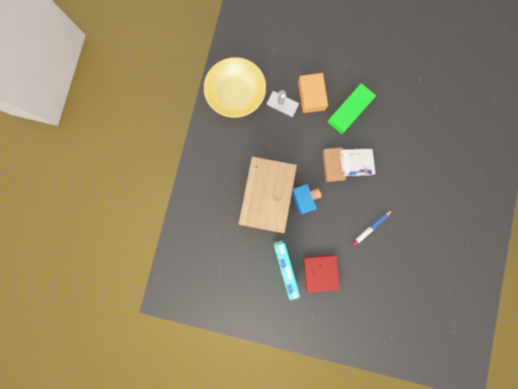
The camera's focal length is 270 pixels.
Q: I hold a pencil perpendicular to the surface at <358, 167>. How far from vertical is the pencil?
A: 14 degrees
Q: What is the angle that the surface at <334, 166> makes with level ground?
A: 0 degrees
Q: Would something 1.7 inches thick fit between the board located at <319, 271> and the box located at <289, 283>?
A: nope
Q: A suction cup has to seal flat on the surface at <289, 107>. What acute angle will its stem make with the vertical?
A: 0 degrees
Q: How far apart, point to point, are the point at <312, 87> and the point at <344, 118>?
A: 4.5 inches
